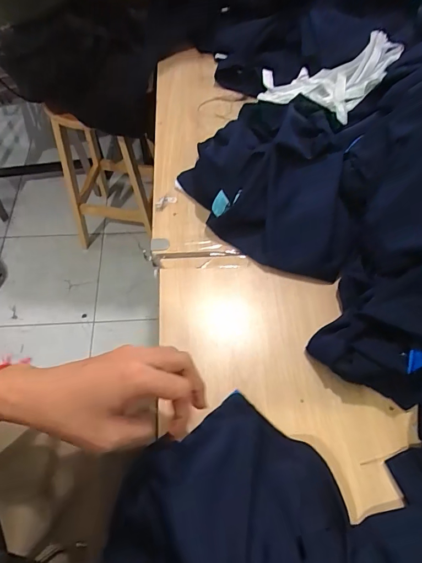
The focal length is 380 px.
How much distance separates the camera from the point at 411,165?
1.652 ft

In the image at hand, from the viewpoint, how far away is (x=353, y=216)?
54.2 centimetres

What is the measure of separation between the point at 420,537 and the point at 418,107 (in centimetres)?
53.0

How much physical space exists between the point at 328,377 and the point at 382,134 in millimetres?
359

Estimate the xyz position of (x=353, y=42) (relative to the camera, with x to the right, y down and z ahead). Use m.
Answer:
(0.283, -0.475, 0.754)

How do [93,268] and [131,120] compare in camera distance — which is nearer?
[131,120]

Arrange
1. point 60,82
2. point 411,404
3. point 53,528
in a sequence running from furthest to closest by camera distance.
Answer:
point 60,82 → point 411,404 → point 53,528

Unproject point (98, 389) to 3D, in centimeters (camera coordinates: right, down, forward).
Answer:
(-9.2, 8.8, 30.9)

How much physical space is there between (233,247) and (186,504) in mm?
347

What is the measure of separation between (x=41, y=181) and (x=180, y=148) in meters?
1.354

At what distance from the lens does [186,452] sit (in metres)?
0.378

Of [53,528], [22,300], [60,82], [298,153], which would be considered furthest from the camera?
[22,300]

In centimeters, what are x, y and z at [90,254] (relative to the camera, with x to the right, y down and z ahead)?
(-49.8, -11.3, 157.0)

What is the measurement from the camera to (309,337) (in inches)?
19.68

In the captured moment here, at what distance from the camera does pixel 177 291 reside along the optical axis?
0.541 metres

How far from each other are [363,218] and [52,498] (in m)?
0.503

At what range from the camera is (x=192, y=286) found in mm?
548

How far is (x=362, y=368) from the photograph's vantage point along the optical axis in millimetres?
445

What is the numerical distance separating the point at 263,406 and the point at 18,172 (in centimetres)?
171.3

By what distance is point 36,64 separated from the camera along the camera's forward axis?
0.937 m

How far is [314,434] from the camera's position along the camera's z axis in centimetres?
43.7

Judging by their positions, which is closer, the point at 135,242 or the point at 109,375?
the point at 109,375

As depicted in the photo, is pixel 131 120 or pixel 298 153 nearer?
pixel 298 153
